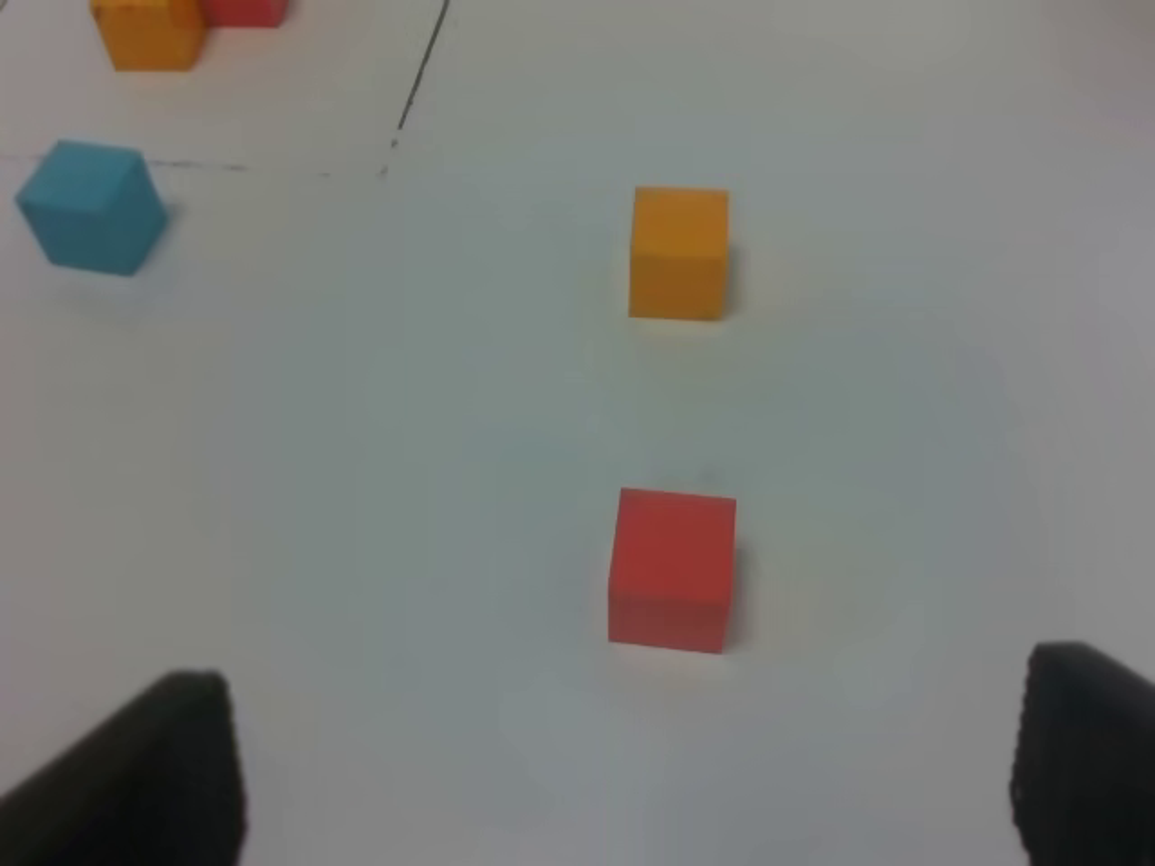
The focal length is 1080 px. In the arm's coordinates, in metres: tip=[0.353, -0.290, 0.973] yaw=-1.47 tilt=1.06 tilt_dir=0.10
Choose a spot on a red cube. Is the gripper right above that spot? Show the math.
Red cube: at (672, 569)
Going straight down, the gripper lands: below the image
Offset right in the image ≈ 0.026 m
Offset up in the image ≈ 0.123 m
Image right, in the arm's axes = (cos(yaw), sin(yaw)) = (cos(-1.47), sin(-1.47)) = (0.101, -0.995)
Image up, in the arm's axes = (-sin(yaw), cos(yaw)) = (0.995, 0.101)
Move = offset right × image right + offset up × image up = 0.026 × (0.101, -0.995) + 0.123 × (0.995, 0.101) = (0.125, -0.013) m
Target = tip + move = (0.353, -0.290) + (0.125, -0.013) = (0.478, -0.303) m
Distance to move = √(0.125² + (-0.013)²) = 0.126 m
Lined up (within 0.02 m)? 0.126 ≥ 0.02, so no
